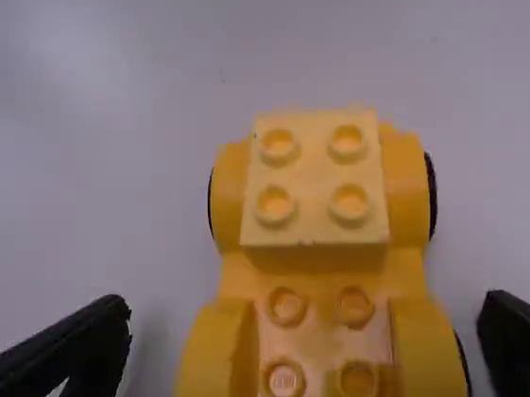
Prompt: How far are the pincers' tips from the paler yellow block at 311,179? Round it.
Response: 4cm

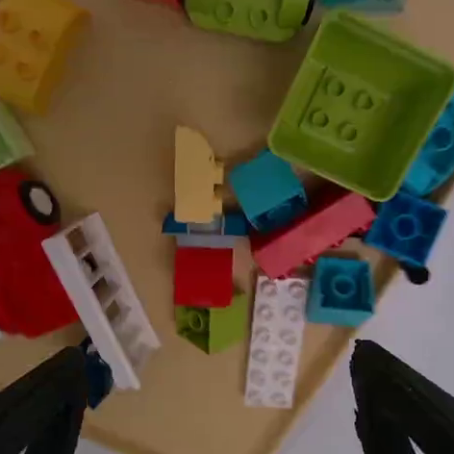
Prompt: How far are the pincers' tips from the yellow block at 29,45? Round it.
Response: 18cm

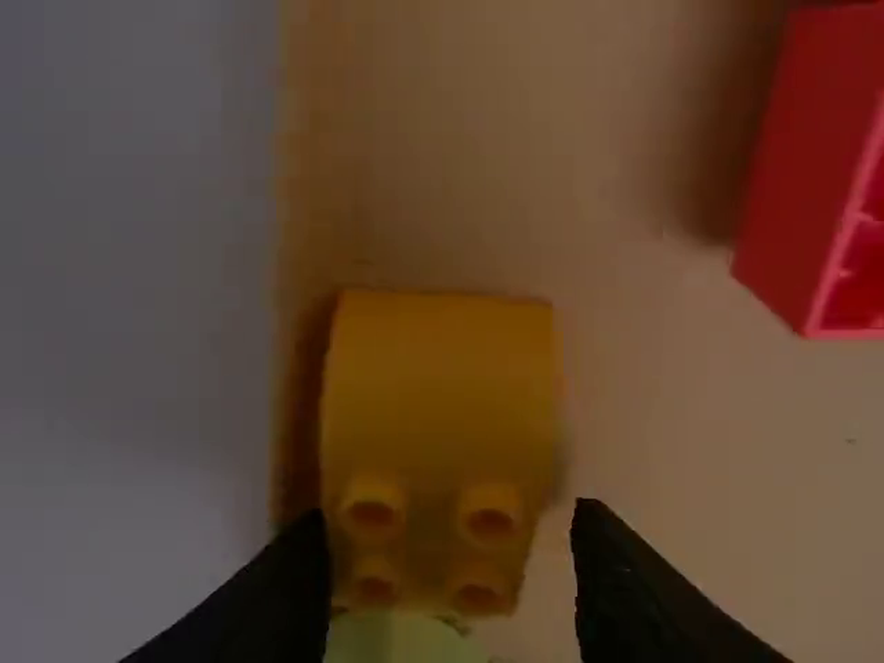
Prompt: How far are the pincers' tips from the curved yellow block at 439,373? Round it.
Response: 3cm

